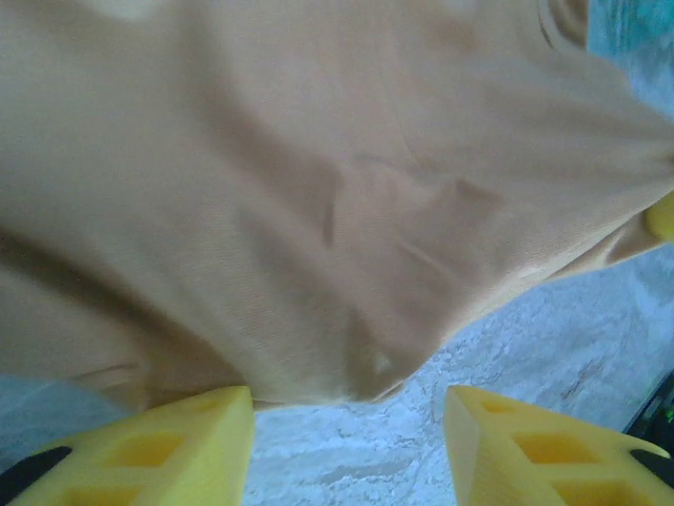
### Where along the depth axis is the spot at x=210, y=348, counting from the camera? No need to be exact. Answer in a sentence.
Measured from the camera, the spot at x=210, y=348 is 9 centimeters away.

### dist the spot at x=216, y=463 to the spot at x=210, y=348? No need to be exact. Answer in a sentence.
The segment joining the spot at x=216, y=463 and the spot at x=210, y=348 has a length of 2 centimeters.

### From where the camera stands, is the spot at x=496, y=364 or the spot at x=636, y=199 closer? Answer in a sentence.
For the spot at x=496, y=364 versus the spot at x=636, y=199, closer to the camera is the spot at x=636, y=199.

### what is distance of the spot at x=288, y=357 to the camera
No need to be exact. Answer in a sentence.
The camera is separated from the spot at x=288, y=357 by 9 centimeters.

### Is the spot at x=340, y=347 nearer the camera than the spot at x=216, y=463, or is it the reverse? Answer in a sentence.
Of the spot at x=340, y=347 and the spot at x=216, y=463, the camera is closer to the spot at x=216, y=463.

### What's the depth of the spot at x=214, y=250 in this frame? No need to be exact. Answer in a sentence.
Along the camera's viewing axis, the spot at x=214, y=250 is 8 centimeters out.

